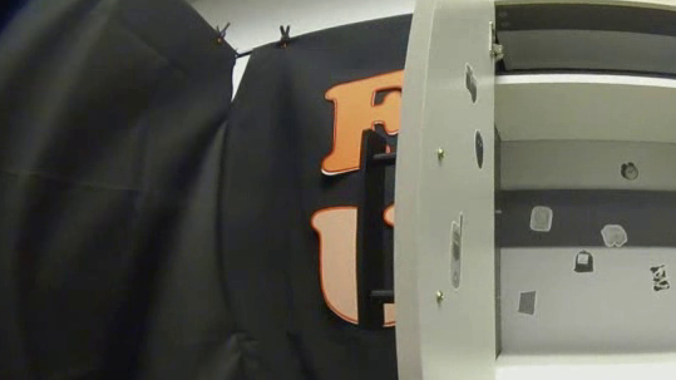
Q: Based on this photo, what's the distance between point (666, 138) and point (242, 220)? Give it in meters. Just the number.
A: 1.122
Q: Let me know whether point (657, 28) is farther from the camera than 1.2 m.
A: No
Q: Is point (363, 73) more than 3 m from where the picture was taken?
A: No
